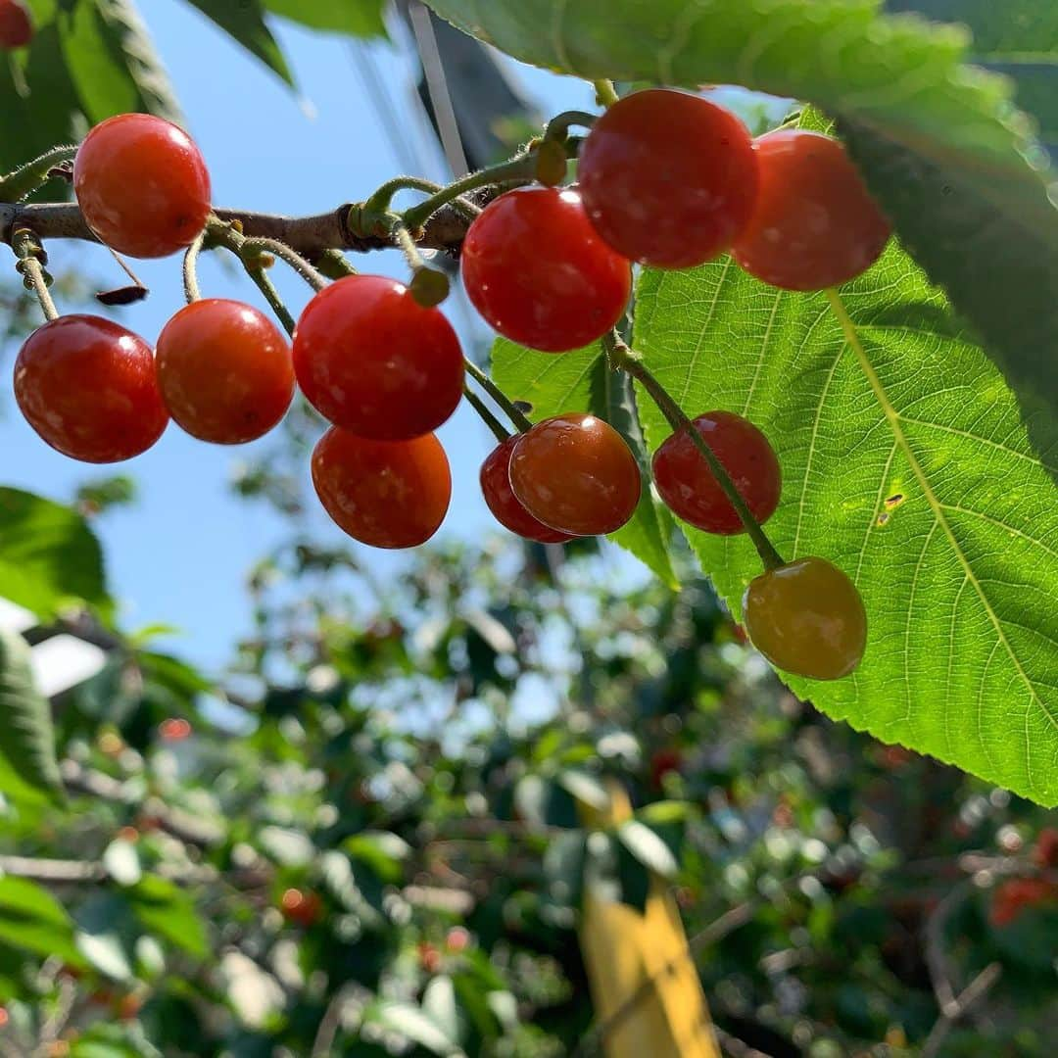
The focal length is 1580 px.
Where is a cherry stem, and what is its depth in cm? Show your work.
Location: (697, 440)
Edge pixels: (611, 332), (781, 565)
Size in the image = sqrt((781 - 611)**2 + (565 - 332)**2) = 288 px
Physical size ~ 2.4 cm
Distance from the camera = focal length * physical size / size in the image = 1580 * 2.4 / 288 = 13.2 cm
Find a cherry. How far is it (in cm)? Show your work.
Location: (669, 176)
Edge pixels: (603, 116), (732, 240)
Size in the image = sqrt((732 - 603)**2 + (240 - 116)**2) = 179 px
Physical size ~ 1.3 cm
Distance from the camera = focal length * physical size / size in the image = 1580 * 1.3 / 179 = 11.5 cm
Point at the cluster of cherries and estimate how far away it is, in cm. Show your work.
Location: (523, 292)
Edge pixels: (34, 336), (865, 266)
Size in the image = sqrt((865 - 34)**2 + (336 - 266)**2) = 834 px
Physical size ~ 6.8 cm
Distance from the camera = focal length * physical size / size in the image = 1580 * 6.8 / 834 = 12.9 cm
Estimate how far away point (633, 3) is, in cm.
10.3
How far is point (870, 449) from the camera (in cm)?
15.5
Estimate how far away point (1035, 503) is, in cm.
14.6
